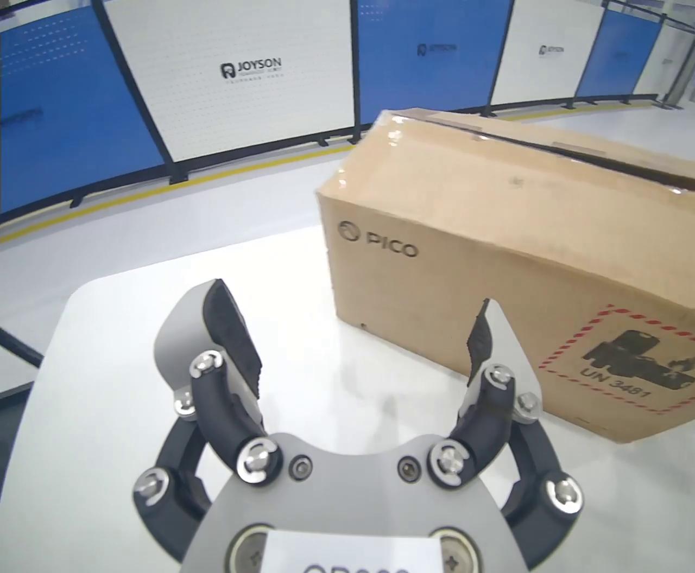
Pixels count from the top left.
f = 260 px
If I drew a straight line from the spot at (338, 101) to the spot at (83, 239), how long would it be? (in cm) Round it. Answer in a sentence.
The distance is about 198 cm.

Range to the spot at (195, 137)? (in cm) Round it. Answer in a sentence.
I'd say 178 cm.

The spot at (105, 147) vs the spot at (456, 276): how much deeper into the scene is the first? (in cm) Round it. Tell me briefly.
Around 141 cm, I think.

In this picture, how far from the camera is the spot at (338, 101)? (in cm) Round it. Tell me briefly.
201 cm.

